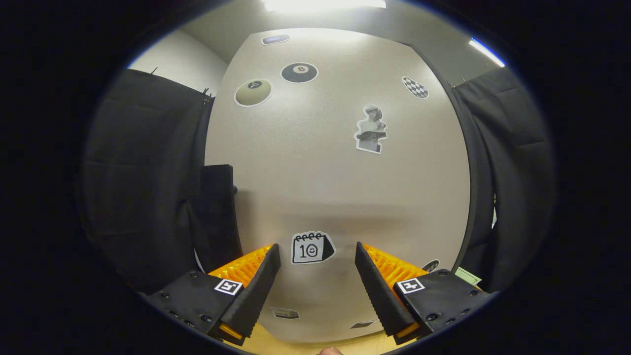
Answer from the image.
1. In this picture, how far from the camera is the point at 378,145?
15.0 centimeters
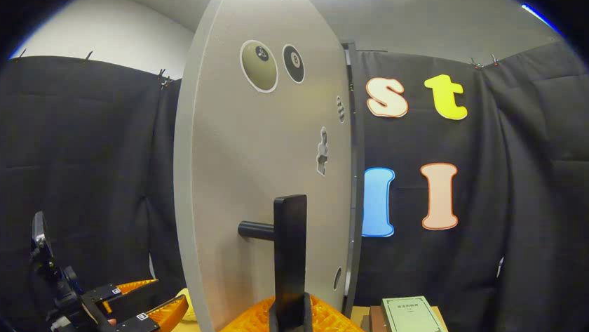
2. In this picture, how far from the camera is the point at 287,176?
15.3 centimeters
